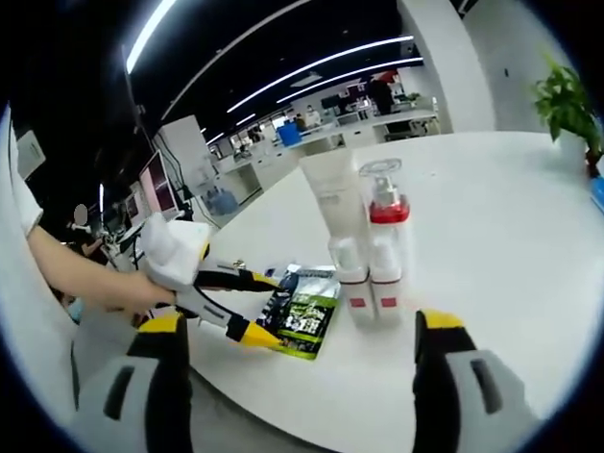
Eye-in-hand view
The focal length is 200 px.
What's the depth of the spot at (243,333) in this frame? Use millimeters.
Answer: The camera sees the spot at (243,333) at a depth of 196 mm.
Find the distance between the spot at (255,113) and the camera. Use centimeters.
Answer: From the viewpoint of this photo, the spot at (255,113) is 487.7 cm away.
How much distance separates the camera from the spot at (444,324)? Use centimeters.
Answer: The camera sees the spot at (444,324) at a depth of 7.1 cm.
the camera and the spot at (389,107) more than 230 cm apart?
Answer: Yep.
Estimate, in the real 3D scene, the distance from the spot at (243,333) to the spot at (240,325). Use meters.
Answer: From the spot at (243,333) to the spot at (240,325) it is 0.010 m.
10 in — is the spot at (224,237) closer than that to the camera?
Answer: Nope.
